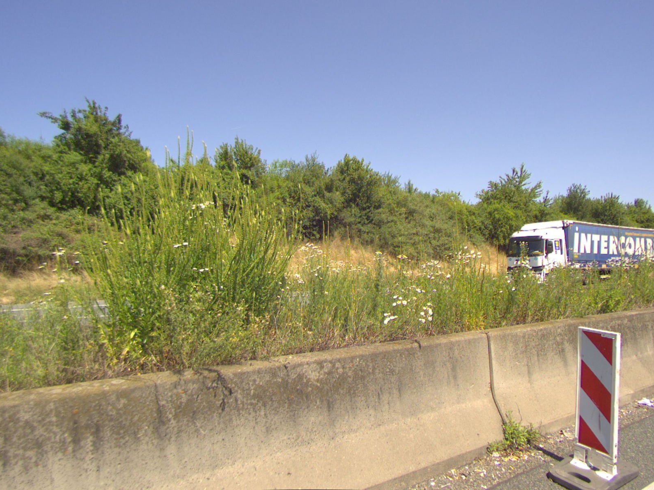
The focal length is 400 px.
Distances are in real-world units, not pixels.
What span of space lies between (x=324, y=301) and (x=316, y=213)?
2815cm

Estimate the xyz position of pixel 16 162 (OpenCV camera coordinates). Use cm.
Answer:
(-1751, -446, 2221)

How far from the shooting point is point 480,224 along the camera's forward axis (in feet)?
140

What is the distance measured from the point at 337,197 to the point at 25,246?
21333 millimetres

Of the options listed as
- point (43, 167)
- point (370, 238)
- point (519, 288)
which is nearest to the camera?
point (519, 288)

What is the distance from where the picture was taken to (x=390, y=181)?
38596 millimetres

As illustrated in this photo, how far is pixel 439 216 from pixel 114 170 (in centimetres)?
2735

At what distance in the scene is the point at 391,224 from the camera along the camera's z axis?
114 feet

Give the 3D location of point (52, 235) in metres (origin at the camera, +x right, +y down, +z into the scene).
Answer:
(-13.67, -0.46, 19.60)

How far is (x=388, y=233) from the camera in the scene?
1329 inches

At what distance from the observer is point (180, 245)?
274 centimetres

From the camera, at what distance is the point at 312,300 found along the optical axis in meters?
3.39

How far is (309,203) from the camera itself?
1242 inches

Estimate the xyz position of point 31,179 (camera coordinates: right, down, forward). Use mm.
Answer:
(-17321, -3729, 23117)

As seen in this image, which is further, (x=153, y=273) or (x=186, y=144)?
(x=186, y=144)

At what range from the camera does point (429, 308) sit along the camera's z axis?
365 centimetres

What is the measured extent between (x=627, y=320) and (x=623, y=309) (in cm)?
16

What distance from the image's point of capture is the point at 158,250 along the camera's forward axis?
2.75 meters

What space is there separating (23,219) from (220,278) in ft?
77.7

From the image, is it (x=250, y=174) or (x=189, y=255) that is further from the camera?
(x=250, y=174)

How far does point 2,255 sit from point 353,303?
22077 mm

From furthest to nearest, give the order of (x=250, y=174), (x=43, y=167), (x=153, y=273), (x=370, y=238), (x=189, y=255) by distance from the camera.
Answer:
(x=370, y=238)
(x=250, y=174)
(x=43, y=167)
(x=189, y=255)
(x=153, y=273)
